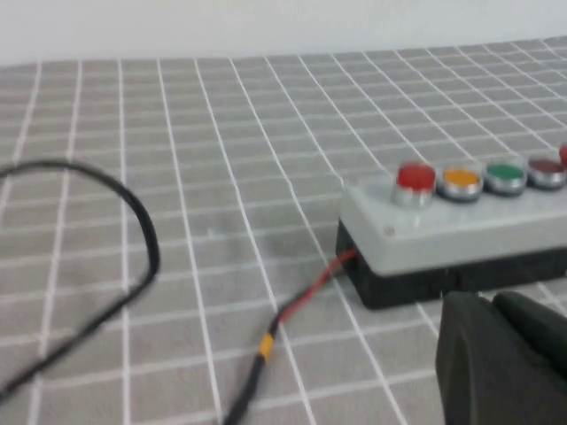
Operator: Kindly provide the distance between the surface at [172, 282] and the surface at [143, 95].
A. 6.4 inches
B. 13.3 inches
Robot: B
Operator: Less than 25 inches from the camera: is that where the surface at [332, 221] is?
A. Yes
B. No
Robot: A
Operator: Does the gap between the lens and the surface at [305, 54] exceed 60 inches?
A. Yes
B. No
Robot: B
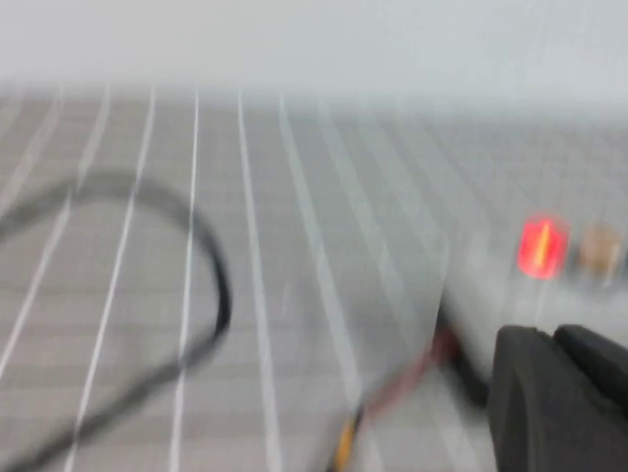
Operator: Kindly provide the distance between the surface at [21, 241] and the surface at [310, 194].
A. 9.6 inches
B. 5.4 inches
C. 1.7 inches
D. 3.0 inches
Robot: A
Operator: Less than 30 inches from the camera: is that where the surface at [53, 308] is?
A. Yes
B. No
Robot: A
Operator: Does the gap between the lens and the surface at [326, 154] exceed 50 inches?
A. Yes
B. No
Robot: B
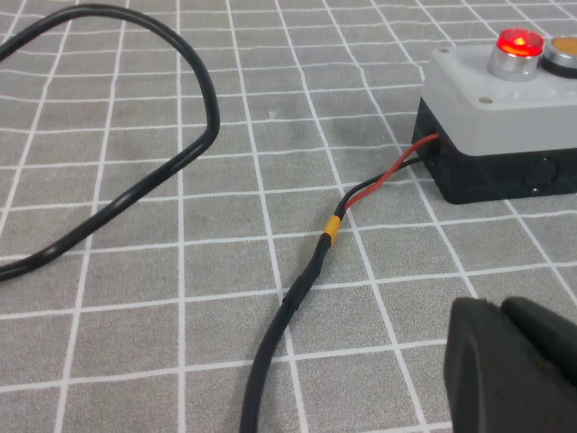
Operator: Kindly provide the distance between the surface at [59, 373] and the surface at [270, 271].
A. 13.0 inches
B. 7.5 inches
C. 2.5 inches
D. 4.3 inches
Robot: D
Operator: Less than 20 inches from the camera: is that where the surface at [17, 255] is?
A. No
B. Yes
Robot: B
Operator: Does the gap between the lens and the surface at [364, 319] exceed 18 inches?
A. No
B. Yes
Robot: A
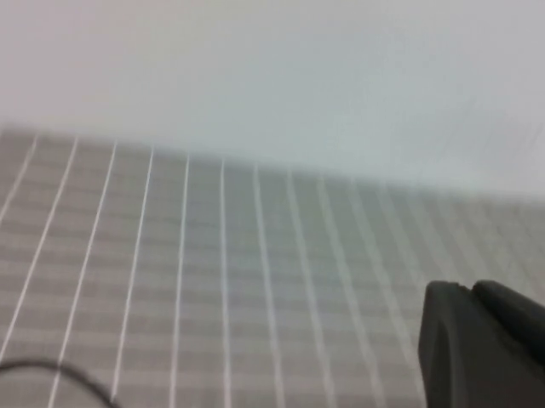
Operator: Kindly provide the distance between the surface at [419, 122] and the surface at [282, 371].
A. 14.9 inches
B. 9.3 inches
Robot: A
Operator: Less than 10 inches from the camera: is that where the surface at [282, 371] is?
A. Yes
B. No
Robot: B
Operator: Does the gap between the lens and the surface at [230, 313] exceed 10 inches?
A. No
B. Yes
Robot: B
